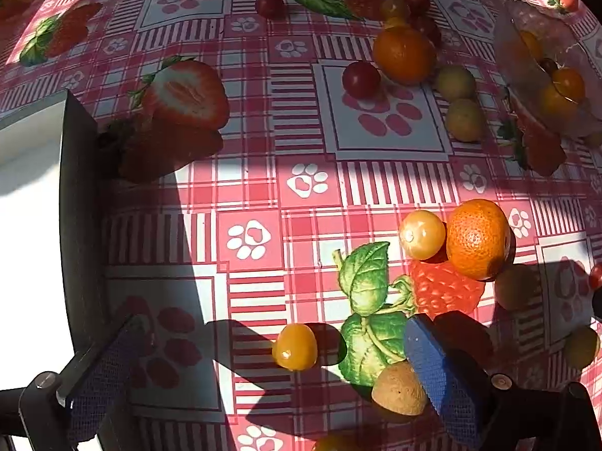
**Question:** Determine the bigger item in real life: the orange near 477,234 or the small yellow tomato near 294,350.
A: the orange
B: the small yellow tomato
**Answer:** A

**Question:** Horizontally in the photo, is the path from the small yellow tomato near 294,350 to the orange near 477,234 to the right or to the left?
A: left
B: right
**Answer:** B

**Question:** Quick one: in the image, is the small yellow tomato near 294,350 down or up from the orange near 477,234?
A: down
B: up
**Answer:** A

